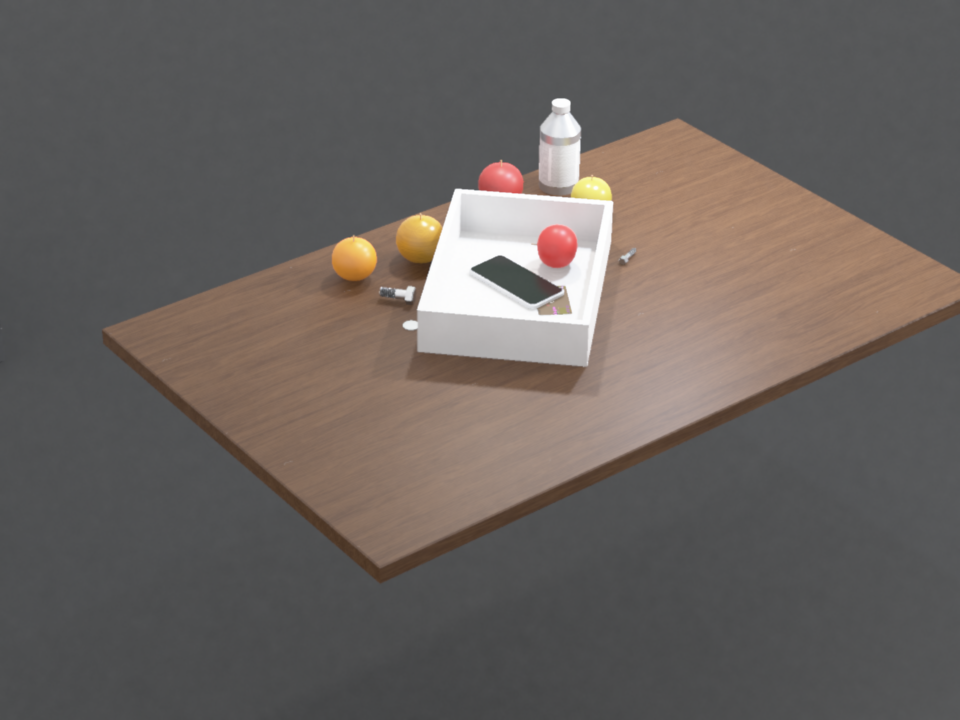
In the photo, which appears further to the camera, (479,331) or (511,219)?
(511,219)

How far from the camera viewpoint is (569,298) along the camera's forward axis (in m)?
3.581

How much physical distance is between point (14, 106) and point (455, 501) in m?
3.207

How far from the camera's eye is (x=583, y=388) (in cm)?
337.3

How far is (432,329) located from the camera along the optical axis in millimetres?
3427

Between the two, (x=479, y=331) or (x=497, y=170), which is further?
(x=497, y=170)

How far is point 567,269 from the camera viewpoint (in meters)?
3.655

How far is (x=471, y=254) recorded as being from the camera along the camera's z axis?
3.692 metres

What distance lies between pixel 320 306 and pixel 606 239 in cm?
47.0

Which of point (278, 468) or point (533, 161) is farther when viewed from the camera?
point (533, 161)

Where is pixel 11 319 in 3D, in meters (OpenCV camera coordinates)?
(-1.057, -0.091, 5.103)

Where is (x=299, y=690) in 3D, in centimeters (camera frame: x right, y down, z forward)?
(-32.5, 59.5, 407.1)

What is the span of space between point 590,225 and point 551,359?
37.1 centimetres

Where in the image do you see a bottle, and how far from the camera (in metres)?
(559, 150), 3.819 metres

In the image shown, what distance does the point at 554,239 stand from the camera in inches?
142.28

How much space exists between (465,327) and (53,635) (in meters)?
1.226

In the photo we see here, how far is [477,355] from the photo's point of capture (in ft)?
11.288

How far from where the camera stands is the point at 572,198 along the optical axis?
3.788 m
